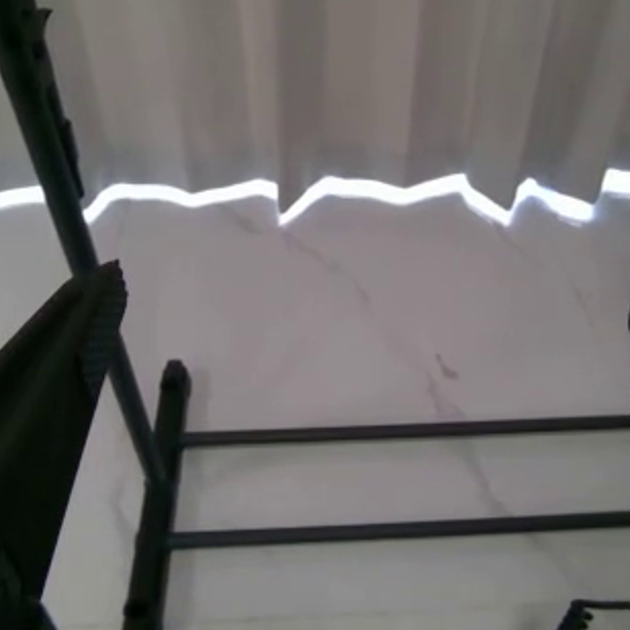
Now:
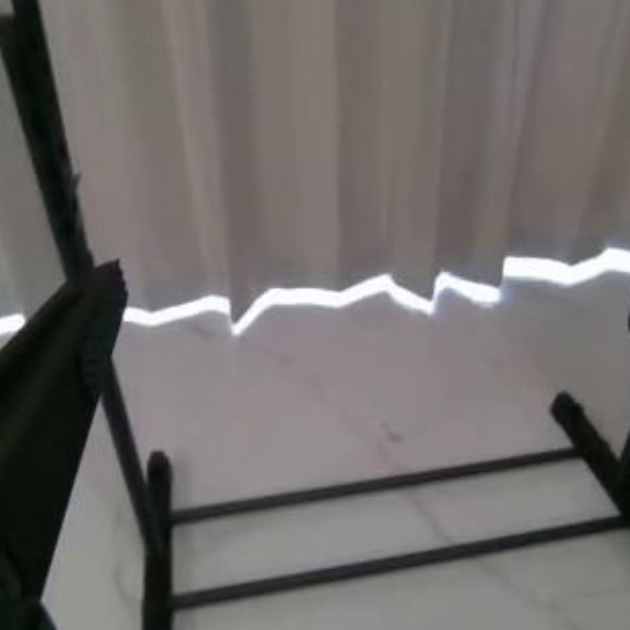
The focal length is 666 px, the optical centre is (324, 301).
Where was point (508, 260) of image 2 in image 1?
[610, 173]
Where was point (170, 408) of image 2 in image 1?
[199, 310]
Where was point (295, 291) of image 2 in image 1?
[354, 182]
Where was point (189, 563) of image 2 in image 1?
[196, 495]
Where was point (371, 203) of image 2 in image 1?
[456, 90]
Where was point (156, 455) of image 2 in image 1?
[173, 364]
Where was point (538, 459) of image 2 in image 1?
[619, 423]
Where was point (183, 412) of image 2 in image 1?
[212, 316]
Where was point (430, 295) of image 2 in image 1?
[510, 204]
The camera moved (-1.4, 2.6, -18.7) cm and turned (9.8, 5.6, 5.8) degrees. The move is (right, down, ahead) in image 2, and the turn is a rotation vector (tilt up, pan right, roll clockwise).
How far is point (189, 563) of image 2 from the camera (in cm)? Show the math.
Match in image 1: (196, 495)
Lens distortion: small
Without the rotation = (196, 495) rotated by (-9.8, -5.6, -5.8) degrees = (144, 650)
Shift in y = 650 - 563 = 87 px
Pixels from centre = 650 - 301 = 349 px
Depth = (focal length * move down - pixels from centre * move ahead) / shift = (666 * 2.6 - 349 * (-18.7)) / 87 = (1731.6 - (-6526.3)) / 87 = 8257.9 / 87 = 94.9 cm
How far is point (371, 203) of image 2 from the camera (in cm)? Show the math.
Match in image 1: (456, 90)
Lens distortion: small
Without the rotation = (456, 90) rotated by (-9.8, -5.6, -5.8) degrees = (370, 204)
Shift in x = 370 - 371 = -1 px, too small to triangulate
Depth by eye: about 145.5 cm
